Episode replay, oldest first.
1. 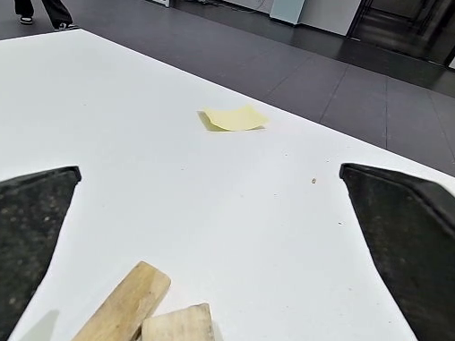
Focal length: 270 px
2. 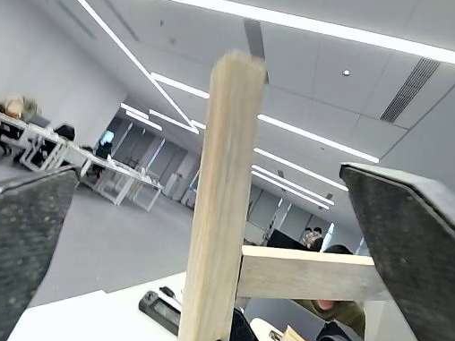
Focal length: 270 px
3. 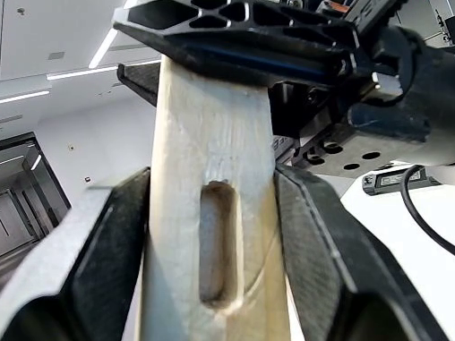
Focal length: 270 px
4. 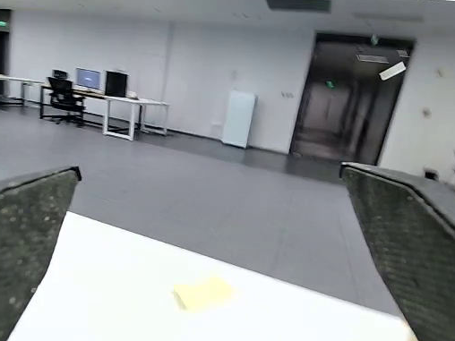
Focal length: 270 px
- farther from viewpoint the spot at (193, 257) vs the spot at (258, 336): the spot at (193, 257)
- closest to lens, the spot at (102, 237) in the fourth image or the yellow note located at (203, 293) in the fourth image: the yellow note located at (203, 293) in the fourth image
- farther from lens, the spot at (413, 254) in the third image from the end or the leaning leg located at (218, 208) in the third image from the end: the leaning leg located at (218, 208) in the third image from the end
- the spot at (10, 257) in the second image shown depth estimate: 2.7 in
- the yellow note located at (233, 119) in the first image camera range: 14.2 in
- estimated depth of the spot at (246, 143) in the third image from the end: 5.4 in
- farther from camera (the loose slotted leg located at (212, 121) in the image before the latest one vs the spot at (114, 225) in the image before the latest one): the loose slotted leg located at (212, 121) in the image before the latest one
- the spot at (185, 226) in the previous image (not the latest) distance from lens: 3.0 in
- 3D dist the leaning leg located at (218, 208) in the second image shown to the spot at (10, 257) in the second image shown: 3.4 in
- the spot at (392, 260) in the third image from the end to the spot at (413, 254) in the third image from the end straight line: 0.3 in
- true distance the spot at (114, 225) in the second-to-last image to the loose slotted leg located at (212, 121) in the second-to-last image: 1.7 in
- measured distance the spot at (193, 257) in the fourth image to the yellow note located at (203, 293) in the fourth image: 3.7 in
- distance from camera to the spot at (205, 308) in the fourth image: 15.5 in
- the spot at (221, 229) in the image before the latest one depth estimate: 3.2 in
